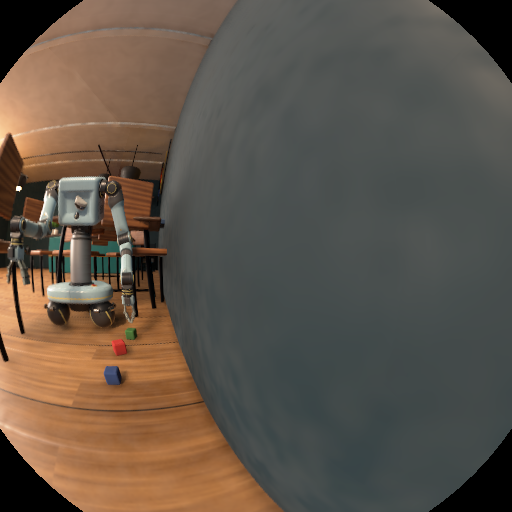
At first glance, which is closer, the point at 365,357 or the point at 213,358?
the point at 365,357

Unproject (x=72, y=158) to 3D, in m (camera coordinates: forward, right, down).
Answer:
(2.942, -5.332, -2.833)

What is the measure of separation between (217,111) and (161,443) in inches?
30.60

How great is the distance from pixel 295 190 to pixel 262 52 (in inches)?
10.42

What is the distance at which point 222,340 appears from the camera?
0.827 feet

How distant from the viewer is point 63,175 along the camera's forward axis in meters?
3.529

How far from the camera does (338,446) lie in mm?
72

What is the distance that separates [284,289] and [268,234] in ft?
0.157

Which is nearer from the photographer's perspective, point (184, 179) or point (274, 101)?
point (274, 101)

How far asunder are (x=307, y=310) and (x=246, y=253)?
93 millimetres

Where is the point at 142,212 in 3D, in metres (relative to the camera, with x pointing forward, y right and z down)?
(1.321, -0.945, -0.362)

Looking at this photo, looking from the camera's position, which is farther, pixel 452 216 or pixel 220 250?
pixel 220 250

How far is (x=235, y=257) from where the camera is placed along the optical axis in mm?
210

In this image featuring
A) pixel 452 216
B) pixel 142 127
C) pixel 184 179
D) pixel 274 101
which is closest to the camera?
pixel 452 216

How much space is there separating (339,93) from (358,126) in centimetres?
3.5

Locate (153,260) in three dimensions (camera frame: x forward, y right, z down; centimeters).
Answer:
(515.3, -316.9, 13.9)

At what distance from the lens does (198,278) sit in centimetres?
36.8

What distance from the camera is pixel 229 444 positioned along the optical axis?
10.53 inches

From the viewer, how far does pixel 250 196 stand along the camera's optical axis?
18.1cm

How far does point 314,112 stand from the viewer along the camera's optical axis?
10.2 cm

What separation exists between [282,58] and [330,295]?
24.9 cm

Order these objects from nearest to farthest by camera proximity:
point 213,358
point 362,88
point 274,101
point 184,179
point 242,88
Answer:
1. point 362,88
2. point 274,101
3. point 242,88
4. point 213,358
5. point 184,179

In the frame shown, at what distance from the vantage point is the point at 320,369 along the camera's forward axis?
3.95 inches
